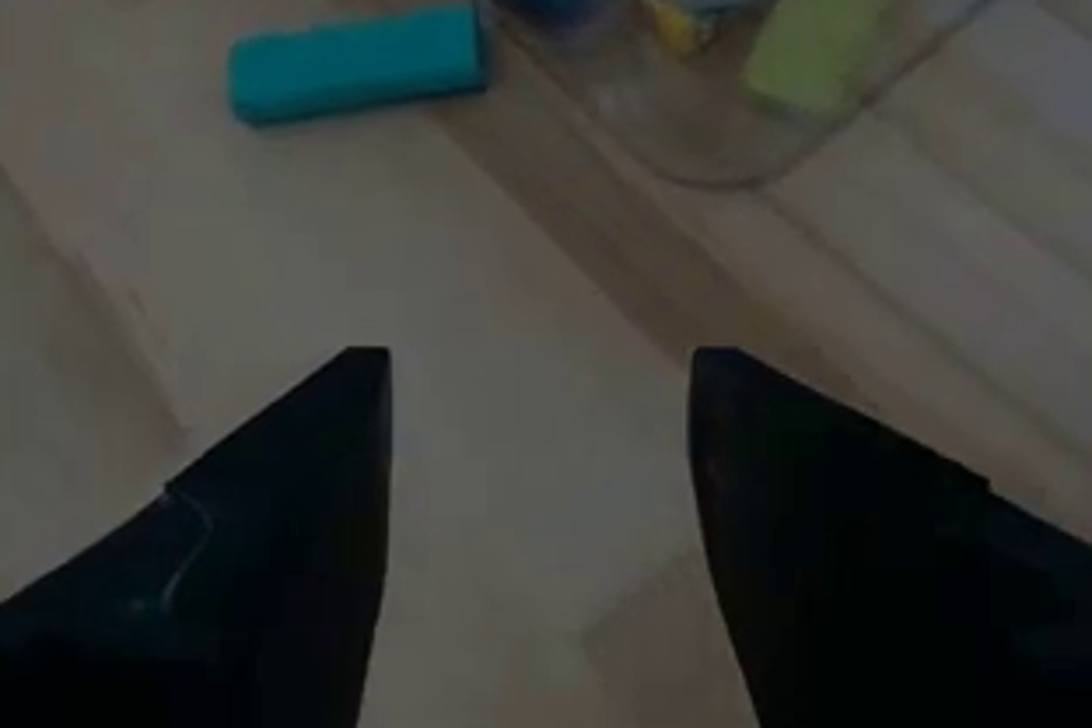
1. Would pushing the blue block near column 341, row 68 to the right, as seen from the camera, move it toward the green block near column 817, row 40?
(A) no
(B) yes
(B) yes
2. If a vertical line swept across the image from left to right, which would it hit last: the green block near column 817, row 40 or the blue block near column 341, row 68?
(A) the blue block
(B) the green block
(B) the green block
